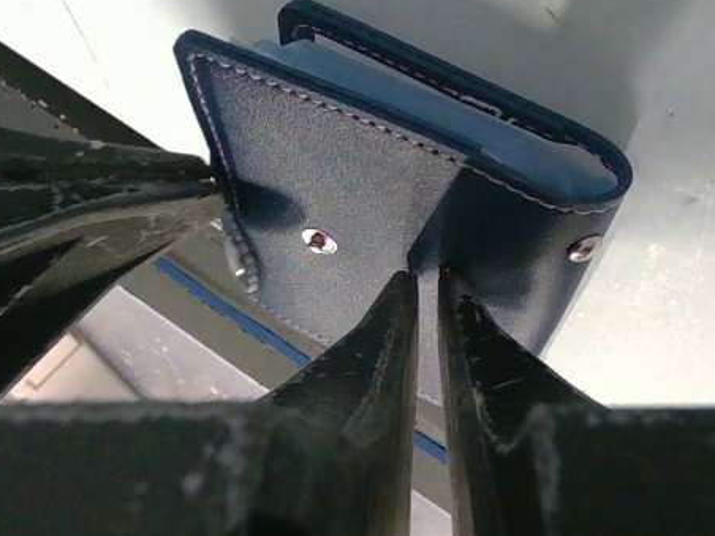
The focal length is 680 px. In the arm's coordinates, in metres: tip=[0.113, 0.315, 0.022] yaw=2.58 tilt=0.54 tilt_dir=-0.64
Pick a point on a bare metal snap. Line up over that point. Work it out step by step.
Bare metal snap: pixel (320, 242)
Where the gripper would land: (457, 245)
Offset right in the image ≈ -0.024 m
Offset up in the image ≈ 0.005 m
Image right, in the arm's axes = (cos(yaw), sin(yaw)) = (cos(2.58), sin(2.58)) = (-0.846, 0.533)
Image up, in the arm's axes = (-sin(yaw), cos(yaw)) = (-0.533, -0.846)
Move = offset right × image right + offset up × image up = -0.024 × (-0.846, 0.533) + 0.005 × (-0.533, -0.846) = (0.018, -0.017) m
Target = tip + move = (0.113, 0.315) + (0.018, -0.017) = (0.131, 0.298) m
Distance to move = √(0.018² + (-0.017)²) = 0.025 m
Already lined up (within 0.02 m)? 0.025 ≥ 0.02, so no
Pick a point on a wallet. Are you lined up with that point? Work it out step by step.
Wallet: pixel (394, 168)
Where the gripper would land: (457, 245)
Offset right in the image ≈ -0.004 m
Offset up in the image ≈ 0.038 m
Image right, in the arm's axes = (cos(yaw), sin(yaw)) = (cos(2.58), sin(2.58)) = (-0.846, 0.533)
Image up, in the arm's axes = (-sin(yaw), cos(yaw)) = (-0.533, -0.846)
Move = offset right × image right + offset up × image up = -0.004 × (-0.846, 0.533) + 0.038 × (-0.533, -0.846) = (-0.017, -0.034) m
Target = tip + move = (0.113, 0.315) + (-0.017, -0.034) = (0.096, 0.281) m
Distance to move = √((-0.017)² + (-0.034)²) = 0.038 m
Lined up (within 0.02 m)? 0.038 ≥ 0.02, so no
